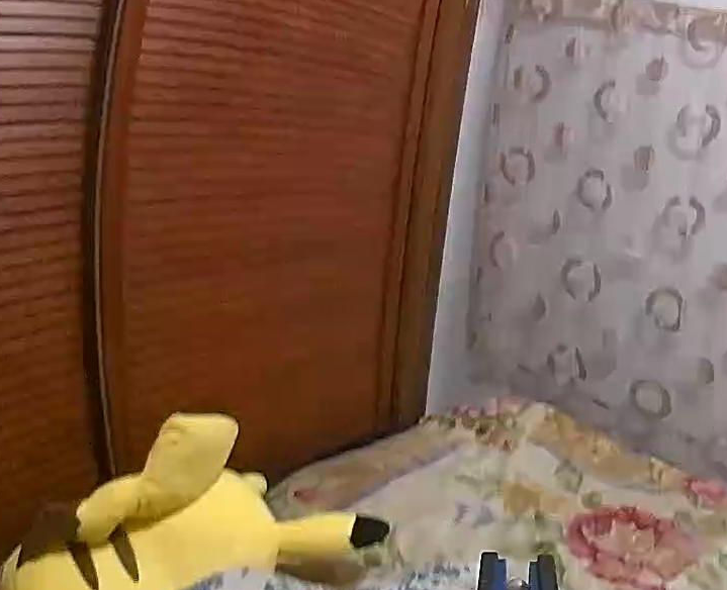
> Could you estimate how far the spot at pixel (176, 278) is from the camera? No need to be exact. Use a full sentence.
From the viewpoint of this photo, the spot at pixel (176, 278) is 100 cm away.
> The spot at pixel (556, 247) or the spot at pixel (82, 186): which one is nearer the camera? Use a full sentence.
Of the spot at pixel (556, 247) and the spot at pixel (82, 186), the one in front from the camera's view is the spot at pixel (82, 186).
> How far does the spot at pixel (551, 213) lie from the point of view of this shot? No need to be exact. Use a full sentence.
Seen from the camera, the spot at pixel (551, 213) lies at a depth of 216 cm.
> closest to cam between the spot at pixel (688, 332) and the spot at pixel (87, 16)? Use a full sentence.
Of the spot at pixel (688, 332) and the spot at pixel (87, 16), the camera is closer to the spot at pixel (87, 16).
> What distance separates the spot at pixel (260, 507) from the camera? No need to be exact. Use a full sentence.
From the viewpoint of this photo, the spot at pixel (260, 507) is 80 cm away.
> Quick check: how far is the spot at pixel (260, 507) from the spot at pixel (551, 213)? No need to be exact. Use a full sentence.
The actual distance between the spot at pixel (260, 507) and the spot at pixel (551, 213) is close to 169 cm.
